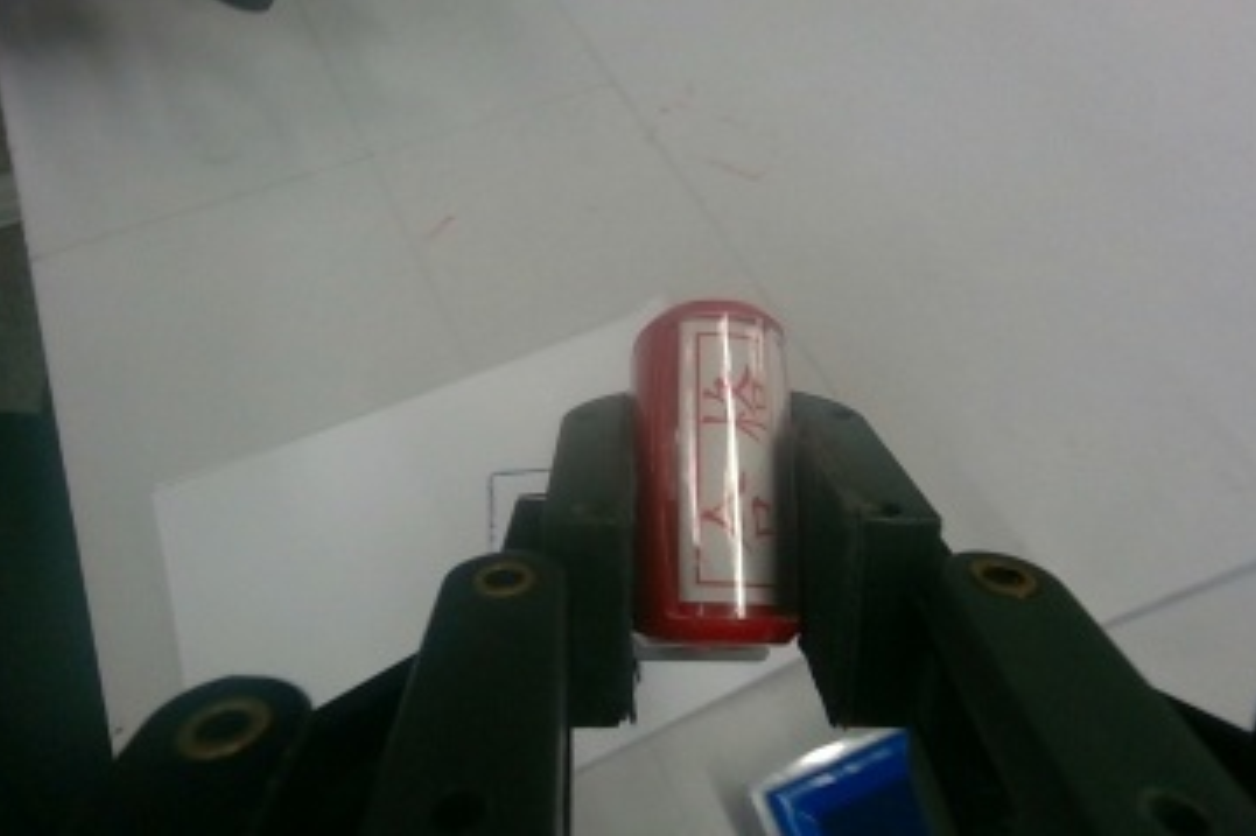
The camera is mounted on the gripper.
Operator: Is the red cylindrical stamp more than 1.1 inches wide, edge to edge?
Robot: nope
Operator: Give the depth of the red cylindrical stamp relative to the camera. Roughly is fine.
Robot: about 3 inches
